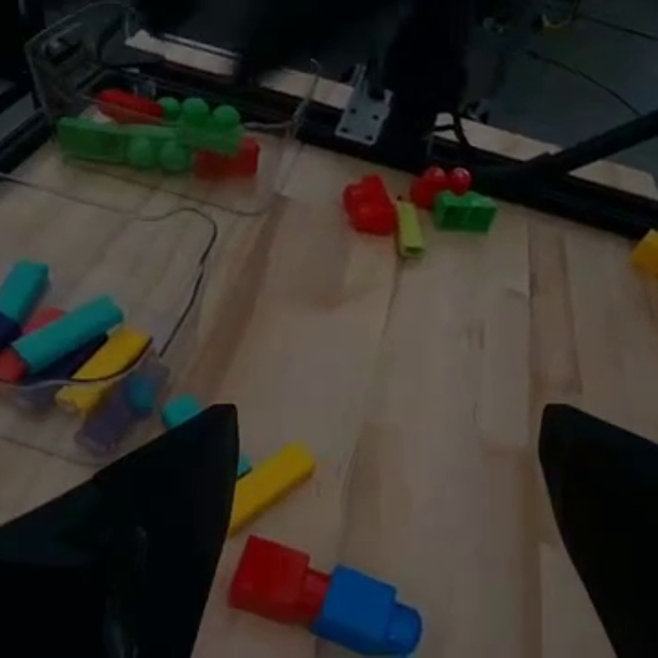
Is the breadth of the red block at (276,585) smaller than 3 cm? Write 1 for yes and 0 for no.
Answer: 0
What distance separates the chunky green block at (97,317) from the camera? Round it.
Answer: 43 cm
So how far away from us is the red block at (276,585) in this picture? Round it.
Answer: 33 cm
